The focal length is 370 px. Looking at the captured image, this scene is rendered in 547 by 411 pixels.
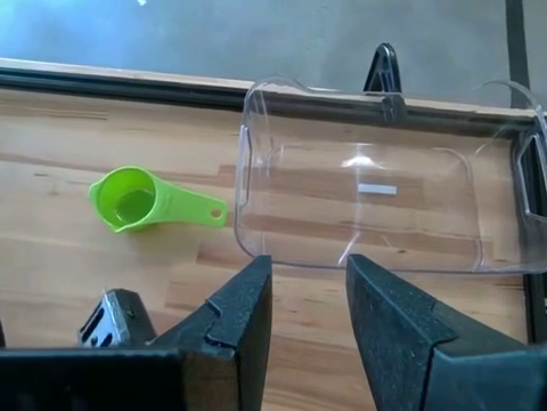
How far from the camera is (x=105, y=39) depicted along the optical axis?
157.7 centimetres

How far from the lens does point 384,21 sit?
4.994 ft

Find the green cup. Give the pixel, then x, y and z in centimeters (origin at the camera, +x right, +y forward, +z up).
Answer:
(135,200), at (-15.0, 40.4, 0.6)

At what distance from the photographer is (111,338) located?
7.48 inches

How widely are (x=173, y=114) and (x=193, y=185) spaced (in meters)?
0.10

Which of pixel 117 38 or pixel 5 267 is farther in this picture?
pixel 117 38

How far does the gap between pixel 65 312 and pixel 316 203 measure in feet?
0.92

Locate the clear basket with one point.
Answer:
(397, 177)

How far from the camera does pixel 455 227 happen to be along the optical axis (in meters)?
0.38

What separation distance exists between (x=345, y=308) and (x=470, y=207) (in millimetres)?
173

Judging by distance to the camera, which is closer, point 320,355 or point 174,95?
point 320,355

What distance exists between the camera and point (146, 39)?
5.133 ft

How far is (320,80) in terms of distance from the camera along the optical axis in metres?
1.45

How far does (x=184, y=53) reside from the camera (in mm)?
1527

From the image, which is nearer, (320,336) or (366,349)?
(366,349)

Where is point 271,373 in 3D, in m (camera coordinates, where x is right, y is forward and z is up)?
(-0.001, 0.347, -0.158)

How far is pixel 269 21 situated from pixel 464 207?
1.42 metres

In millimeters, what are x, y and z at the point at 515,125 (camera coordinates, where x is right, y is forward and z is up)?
(265, 398, 88)

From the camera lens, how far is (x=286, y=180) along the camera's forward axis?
0.41m
